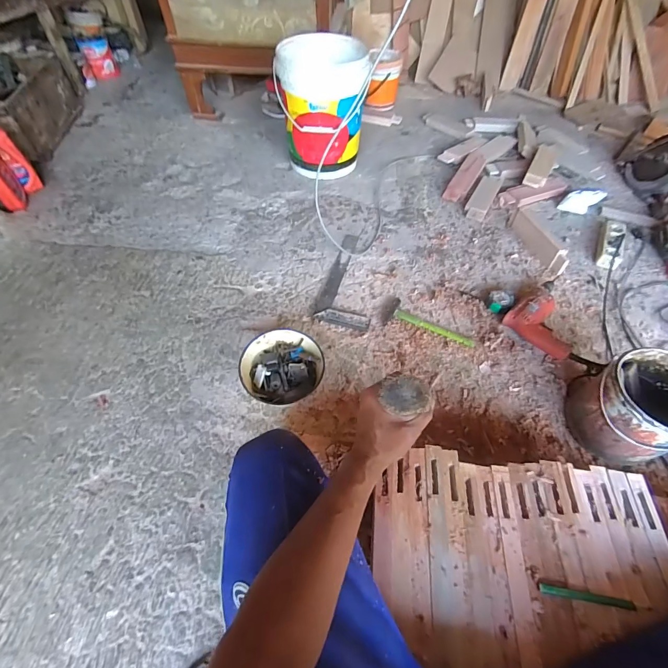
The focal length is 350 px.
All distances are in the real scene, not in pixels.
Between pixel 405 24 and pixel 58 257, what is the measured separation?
1.980 metres

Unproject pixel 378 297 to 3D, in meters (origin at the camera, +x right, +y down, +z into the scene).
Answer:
(0.126, -0.104, 0.988)

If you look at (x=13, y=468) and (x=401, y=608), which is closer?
(x=401, y=608)

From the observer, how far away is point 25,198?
1.239 m

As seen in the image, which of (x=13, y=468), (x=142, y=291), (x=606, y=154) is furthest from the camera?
(x=606, y=154)

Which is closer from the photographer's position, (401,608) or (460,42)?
(401,608)

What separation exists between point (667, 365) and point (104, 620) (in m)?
1.119

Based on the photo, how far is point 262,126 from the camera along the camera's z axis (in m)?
1.586

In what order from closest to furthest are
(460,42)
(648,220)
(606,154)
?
(648,220)
(606,154)
(460,42)

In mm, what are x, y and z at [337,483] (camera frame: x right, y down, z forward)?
(5, 172, 402)

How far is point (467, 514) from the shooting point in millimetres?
561

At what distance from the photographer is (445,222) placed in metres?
1.193

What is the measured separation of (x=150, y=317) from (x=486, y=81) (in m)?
1.867

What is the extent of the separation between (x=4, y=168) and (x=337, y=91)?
1.123 meters

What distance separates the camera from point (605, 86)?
1677 mm

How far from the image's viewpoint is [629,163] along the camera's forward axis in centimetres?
131.2

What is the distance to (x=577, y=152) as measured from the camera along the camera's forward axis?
1.424 meters

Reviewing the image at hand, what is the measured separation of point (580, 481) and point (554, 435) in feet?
0.670

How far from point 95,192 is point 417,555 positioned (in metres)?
1.526

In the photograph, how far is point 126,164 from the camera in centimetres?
139.2

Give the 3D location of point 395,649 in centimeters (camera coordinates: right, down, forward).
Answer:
(6.7, 34.3, 37.9)

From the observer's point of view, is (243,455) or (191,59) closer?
(243,455)

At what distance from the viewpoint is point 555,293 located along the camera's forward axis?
999mm
